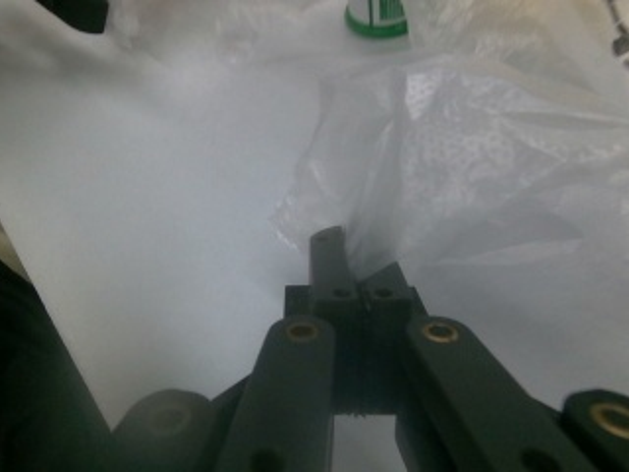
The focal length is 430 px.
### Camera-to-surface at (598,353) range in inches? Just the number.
4.6

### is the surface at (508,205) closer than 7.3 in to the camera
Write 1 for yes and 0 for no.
1

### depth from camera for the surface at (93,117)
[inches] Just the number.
8.2

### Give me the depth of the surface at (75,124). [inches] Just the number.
8.2

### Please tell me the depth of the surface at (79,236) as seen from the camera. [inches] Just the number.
6.7

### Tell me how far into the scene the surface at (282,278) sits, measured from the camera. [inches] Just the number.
5.7

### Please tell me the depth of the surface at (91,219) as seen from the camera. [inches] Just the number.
6.9

